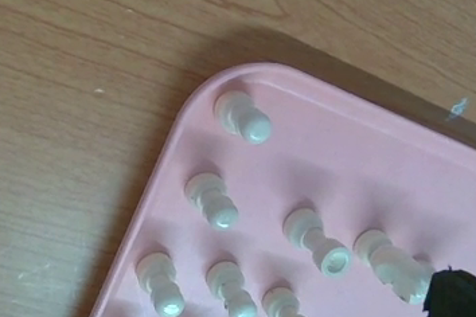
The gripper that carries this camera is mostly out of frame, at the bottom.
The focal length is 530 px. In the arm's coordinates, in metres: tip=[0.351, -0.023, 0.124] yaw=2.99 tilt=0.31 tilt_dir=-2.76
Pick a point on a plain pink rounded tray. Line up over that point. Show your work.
Plain pink rounded tray: at (460, 208)
Where the gripper would land: (103, 127)
Offset right in the image ≈ 0.169 m
Offset up in the image ≈ -0.053 m
Image right, in the arm's axes = (cos(yaw), sin(yaw)) = (cos(2.99), sin(2.99)) = (-0.989, 0.151)
Image up, in the arm's axes = (-sin(yaw), cos(yaw)) = (-0.151, -0.989)
Move = offset right × image right + offset up × image up = 0.169 × (-0.989, 0.151) + (-0.053) × (-0.151, -0.989) = (-0.159, 0.078) m
Goal = tip + move = (0.351, -0.023) + (-0.159, 0.078) = (0.192, 0.055) m
Distance to move = √((-0.159)² + 0.078²) = 0.177 m
Lined up before moving (within 0.02 m)? 0.177 ≥ 0.02, so no
